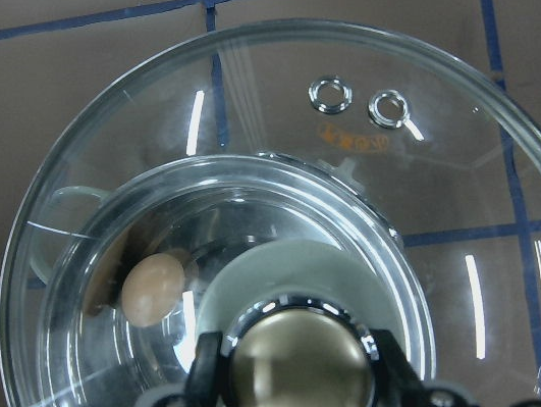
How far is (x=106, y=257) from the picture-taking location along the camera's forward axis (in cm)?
22.4

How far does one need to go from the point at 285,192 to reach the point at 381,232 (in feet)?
0.197

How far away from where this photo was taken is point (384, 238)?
277 millimetres

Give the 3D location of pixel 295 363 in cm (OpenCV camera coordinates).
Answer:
(0.7, 4.5, 13.6)

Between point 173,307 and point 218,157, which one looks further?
point 173,307

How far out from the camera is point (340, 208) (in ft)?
0.893

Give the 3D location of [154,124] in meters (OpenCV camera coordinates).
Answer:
(-0.053, -0.036, 0.213)

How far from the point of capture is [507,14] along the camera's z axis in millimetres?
407

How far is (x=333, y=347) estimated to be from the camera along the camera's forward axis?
137 millimetres

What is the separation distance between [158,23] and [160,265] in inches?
10.44

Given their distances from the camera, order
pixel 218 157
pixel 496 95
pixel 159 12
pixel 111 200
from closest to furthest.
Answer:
1. pixel 496 95
2. pixel 111 200
3. pixel 218 157
4. pixel 159 12

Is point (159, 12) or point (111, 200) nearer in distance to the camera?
point (111, 200)

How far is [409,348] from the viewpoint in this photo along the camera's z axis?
0.931 ft

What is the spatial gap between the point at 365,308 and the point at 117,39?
1.225 feet

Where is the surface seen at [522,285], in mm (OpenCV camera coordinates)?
(208, 67, 398)

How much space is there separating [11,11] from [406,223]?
16.37 inches

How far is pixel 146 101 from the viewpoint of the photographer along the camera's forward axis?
0.673 ft

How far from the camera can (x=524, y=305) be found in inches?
15.70

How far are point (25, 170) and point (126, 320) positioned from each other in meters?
0.265

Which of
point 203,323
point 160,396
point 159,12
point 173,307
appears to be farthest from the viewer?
point 159,12

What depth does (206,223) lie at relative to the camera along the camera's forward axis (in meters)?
0.270

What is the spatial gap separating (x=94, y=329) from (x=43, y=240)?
5.0cm

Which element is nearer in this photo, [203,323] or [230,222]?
[203,323]
